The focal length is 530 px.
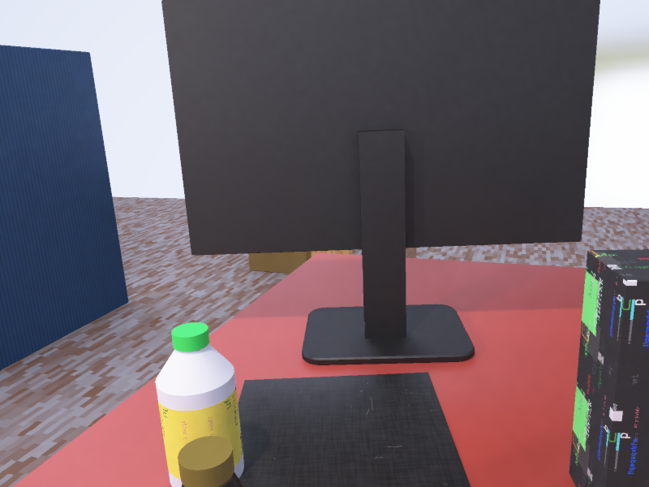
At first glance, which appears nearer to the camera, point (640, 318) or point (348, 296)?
point (640, 318)

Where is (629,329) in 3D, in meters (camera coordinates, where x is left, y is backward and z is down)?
(-0.199, -0.348, 0.056)

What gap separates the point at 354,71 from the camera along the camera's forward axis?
649mm

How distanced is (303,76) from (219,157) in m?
0.15

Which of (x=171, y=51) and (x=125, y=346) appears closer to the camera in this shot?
(x=171, y=51)

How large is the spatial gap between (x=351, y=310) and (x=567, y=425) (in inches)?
13.95

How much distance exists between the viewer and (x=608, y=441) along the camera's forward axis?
1.224 feet

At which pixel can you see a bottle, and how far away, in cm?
[197,397], 42.9 cm

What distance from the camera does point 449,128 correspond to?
0.66m

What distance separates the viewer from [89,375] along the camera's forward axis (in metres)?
2.04

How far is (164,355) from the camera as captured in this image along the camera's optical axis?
2.17 m

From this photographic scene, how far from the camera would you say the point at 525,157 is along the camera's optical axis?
667 millimetres

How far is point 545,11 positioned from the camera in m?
0.62

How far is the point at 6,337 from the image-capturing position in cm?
212.5

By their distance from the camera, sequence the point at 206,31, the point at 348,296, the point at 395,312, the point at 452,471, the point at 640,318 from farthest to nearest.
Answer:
the point at 348,296 → the point at 395,312 → the point at 206,31 → the point at 452,471 → the point at 640,318

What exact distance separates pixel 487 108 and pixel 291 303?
42.6cm

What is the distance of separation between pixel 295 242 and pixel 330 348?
0.479 ft

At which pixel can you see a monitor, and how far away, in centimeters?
(381, 142), 64.4 centimeters

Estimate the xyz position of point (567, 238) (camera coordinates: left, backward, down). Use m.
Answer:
(-0.315, -0.692, -0.007)
